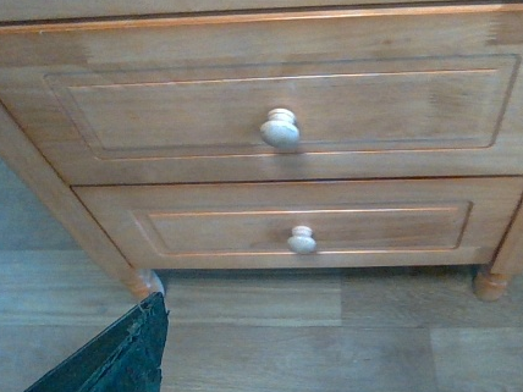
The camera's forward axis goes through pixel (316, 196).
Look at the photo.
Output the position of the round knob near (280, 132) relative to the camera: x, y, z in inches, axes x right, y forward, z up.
(-0.9, 12.2, 1.6)
